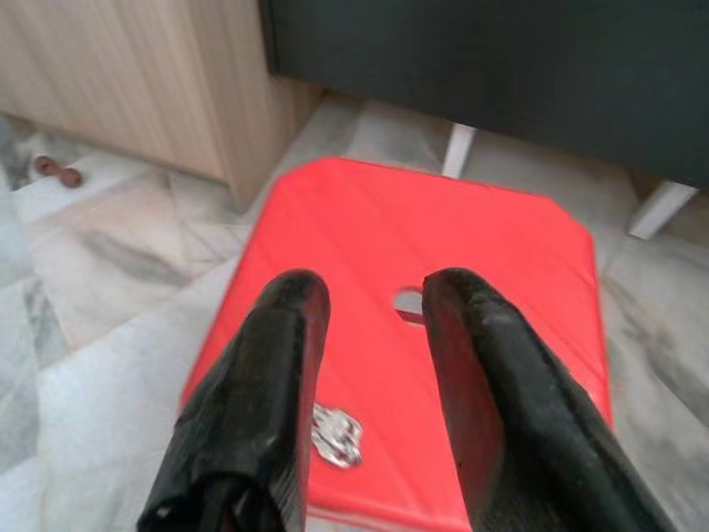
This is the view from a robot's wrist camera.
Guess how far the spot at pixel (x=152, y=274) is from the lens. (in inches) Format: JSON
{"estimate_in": 33.2}
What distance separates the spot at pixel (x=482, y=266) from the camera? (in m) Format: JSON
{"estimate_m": 0.337}
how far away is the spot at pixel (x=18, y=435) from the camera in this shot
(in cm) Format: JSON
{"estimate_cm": 68.4}
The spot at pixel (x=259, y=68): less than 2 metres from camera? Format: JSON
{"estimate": true}
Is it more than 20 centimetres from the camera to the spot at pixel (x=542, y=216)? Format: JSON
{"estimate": true}
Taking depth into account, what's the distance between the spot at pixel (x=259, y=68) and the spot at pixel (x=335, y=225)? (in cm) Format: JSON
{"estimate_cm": 55.8}
